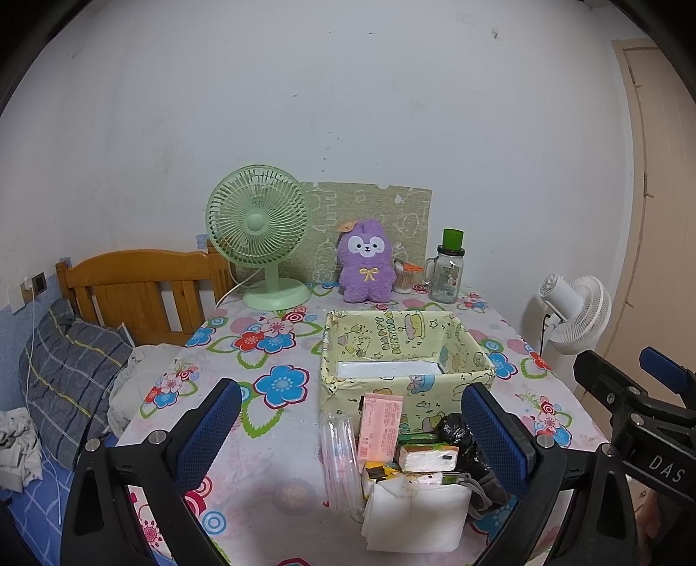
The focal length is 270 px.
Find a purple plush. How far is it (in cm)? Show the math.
Pixel: (368, 276)
Edge pixels: (341, 263), (392, 260)
Size in the image = sqrt((392 - 341)^2 + (263 - 260)^2) = 51 px
Actual size ≈ 12.8 cm
Distance = focal length * actual size / size in the image = 270 * 12.8 / 51 = 67.8 cm
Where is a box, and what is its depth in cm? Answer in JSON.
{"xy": [353, 335], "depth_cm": 40.1}
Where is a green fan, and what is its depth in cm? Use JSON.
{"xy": [257, 213], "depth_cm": 47.0}
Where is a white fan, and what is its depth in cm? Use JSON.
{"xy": [581, 303], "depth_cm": 63.7}
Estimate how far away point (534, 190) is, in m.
0.680
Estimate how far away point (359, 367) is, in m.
0.410
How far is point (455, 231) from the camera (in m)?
0.608
